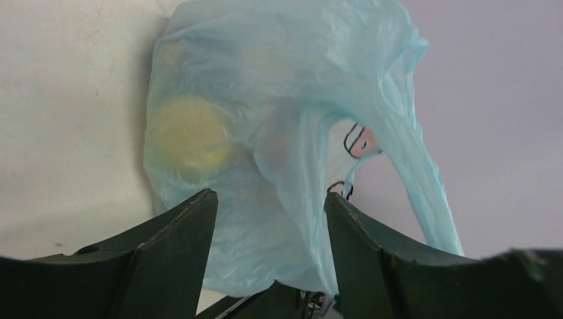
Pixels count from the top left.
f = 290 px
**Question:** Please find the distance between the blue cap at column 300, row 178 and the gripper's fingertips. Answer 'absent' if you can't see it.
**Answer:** absent

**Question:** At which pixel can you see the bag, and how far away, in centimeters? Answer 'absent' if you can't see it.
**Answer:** column 265, row 80, 22.8 cm

